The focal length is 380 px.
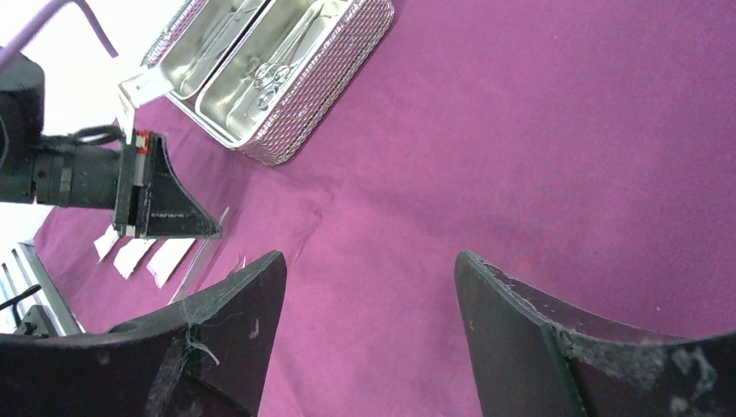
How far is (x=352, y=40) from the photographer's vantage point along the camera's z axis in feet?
1.319

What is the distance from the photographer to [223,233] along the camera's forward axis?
435mm

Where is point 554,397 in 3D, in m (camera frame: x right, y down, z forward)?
(0.034, 0.034, 0.069)

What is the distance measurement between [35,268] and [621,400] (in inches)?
32.27

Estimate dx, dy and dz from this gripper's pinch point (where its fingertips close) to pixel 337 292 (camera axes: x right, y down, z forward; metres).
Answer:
(-0.030, 0.053, 0.186)

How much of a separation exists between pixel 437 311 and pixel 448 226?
69 millimetres

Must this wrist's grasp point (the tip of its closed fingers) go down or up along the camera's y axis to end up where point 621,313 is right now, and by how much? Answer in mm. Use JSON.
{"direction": "down", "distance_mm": 45}

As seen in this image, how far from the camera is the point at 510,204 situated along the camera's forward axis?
294mm

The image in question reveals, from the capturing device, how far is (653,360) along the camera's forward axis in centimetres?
4.5

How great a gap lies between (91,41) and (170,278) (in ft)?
1.647

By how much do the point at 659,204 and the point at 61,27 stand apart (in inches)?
33.95

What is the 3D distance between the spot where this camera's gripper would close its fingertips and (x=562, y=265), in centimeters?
17.5

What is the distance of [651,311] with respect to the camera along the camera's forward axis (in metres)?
0.228

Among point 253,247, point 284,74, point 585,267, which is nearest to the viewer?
point 585,267

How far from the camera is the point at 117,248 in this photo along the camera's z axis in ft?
1.705

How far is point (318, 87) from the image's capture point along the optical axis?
40.0 centimetres

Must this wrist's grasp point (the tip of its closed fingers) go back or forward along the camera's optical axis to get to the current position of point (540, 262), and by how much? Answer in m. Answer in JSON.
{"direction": "forward", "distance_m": 0.119}

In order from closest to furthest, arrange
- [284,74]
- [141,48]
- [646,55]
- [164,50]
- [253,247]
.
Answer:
[646,55] → [253,247] → [284,74] → [164,50] → [141,48]

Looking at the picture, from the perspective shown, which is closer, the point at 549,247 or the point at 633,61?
the point at 549,247

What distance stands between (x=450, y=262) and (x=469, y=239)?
0.024 metres

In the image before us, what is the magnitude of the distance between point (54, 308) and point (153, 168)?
0.369 m

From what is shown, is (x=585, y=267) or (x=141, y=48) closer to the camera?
(x=585, y=267)

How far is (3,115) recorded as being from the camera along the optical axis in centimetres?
25.8

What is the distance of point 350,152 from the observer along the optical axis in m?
0.391

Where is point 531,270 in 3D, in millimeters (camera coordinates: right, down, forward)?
(115, 42, 269)

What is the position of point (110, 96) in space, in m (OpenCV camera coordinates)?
(-0.493, -0.219, 0.701)

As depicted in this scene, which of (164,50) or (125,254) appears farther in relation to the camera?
(164,50)
